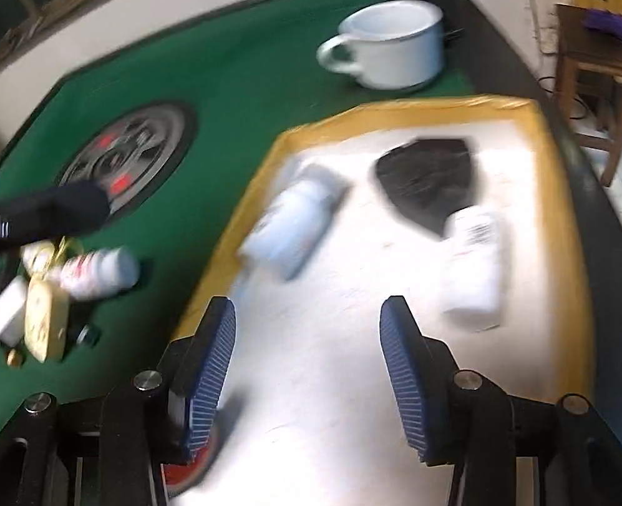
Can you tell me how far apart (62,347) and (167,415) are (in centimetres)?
24.9

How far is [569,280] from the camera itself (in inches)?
5.46

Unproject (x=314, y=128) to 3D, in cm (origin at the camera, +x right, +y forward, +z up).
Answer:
(0.2, 26.3, 8.8)

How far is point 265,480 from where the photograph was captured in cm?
17.4

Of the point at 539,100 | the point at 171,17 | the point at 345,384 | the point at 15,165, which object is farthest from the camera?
the point at 171,17

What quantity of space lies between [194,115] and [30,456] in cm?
41.5

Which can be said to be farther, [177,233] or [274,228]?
[177,233]

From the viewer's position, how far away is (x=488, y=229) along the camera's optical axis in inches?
7.05

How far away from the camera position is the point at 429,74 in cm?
29.8

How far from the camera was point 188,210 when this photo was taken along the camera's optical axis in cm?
31.4

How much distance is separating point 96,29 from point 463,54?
1489 millimetres

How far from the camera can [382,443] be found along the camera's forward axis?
0.558ft

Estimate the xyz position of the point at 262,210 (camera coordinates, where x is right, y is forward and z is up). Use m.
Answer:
(-0.032, 0.257, 0.029)

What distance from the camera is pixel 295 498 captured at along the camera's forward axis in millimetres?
165

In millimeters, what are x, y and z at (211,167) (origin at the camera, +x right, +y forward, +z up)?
(-92, 338, 77)

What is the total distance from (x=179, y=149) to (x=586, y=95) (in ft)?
5.04

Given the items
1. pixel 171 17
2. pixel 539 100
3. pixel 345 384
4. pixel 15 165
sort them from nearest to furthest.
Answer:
pixel 345 384
pixel 539 100
pixel 15 165
pixel 171 17

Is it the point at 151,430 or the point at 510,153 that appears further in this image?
the point at 510,153

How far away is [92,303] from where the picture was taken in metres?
0.28

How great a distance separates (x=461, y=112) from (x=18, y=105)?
6.750ft

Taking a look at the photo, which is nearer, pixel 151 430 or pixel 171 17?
pixel 151 430

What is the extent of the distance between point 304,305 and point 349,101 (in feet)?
0.69

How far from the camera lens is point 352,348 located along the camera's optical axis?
204 millimetres
